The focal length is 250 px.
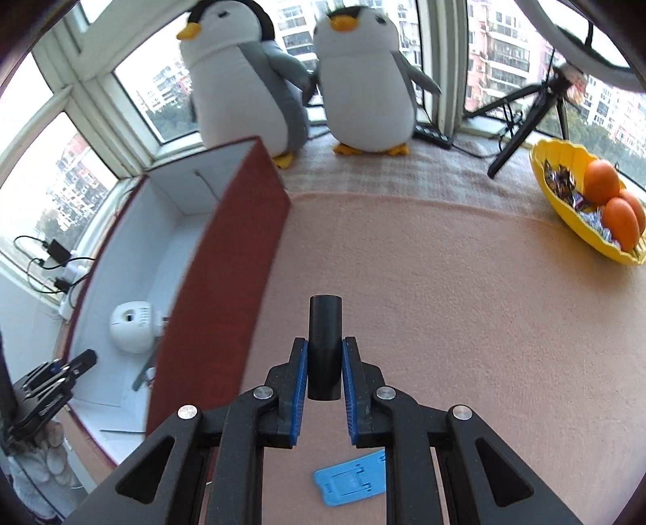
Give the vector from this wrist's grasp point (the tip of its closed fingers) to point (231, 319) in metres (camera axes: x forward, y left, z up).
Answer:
(0.062, 0.076, 0.005)

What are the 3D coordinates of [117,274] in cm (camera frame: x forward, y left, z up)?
(22.9, 25.4, 0.7)

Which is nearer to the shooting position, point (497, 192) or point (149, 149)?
point (497, 192)

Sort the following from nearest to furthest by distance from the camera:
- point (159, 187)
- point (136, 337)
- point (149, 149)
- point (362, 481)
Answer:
point (362, 481), point (136, 337), point (159, 187), point (149, 149)

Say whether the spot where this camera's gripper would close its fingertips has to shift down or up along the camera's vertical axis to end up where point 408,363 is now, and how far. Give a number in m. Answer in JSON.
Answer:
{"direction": "down", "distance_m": 0.031}

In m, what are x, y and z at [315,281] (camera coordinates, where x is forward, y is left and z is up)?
(0.239, 0.009, -0.001)

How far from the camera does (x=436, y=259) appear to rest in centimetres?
22.2

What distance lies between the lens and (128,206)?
0.760 ft

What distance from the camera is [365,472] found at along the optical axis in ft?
0.487

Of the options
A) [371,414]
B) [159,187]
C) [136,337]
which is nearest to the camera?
[371,414]

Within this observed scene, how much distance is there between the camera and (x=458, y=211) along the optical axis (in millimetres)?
241

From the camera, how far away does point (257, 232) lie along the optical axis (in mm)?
222

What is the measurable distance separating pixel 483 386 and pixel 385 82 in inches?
12.75

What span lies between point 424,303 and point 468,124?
0.318 meters

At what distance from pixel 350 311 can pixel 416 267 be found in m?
0.076

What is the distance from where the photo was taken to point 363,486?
14.3 centimetres

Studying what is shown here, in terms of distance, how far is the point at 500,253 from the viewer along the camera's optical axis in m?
0.210

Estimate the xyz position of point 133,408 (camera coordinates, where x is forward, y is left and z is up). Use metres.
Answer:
(0.210, 0.237, -0.158)

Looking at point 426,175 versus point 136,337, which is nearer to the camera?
point 136,337

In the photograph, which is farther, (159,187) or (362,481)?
(159,187)

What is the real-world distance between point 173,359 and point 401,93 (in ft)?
1.122

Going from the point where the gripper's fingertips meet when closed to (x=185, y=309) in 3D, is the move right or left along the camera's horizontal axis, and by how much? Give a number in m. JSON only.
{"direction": "left", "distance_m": 0.089}

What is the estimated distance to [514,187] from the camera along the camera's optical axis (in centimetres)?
24.2

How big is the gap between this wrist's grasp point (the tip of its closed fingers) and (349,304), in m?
0.096

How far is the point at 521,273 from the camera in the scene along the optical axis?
0.195 meters

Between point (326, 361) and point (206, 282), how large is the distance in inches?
4.05

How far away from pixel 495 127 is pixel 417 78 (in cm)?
18.3
